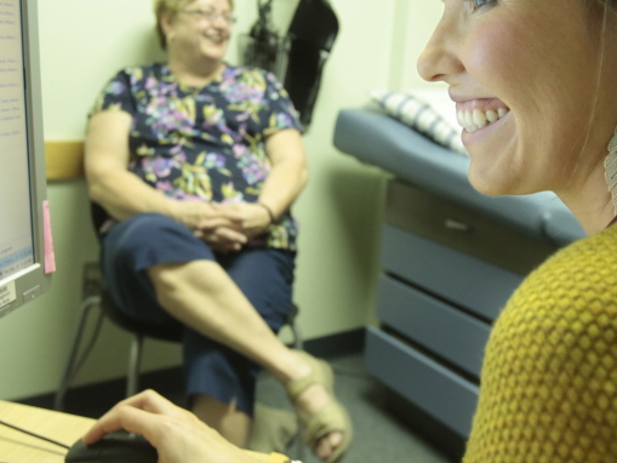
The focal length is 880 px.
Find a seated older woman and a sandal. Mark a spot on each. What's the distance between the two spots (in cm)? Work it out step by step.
Seated older woman: pixel (209, 213), depth ≈ 219.6 cm
Sandal: pixel (326, 412), depth ≈ 188.1 cm
Offset across the image ≈ 49.2 cm
Depth offset = 219.6 − 188.1 = 31.5 cm
Distance = √(offset across the image² + depth offset²) = √(49.2² + 31.5²) = 58.4 cm
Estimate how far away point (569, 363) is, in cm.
65.2
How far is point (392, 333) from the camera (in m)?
2.671
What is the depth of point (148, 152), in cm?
231.2
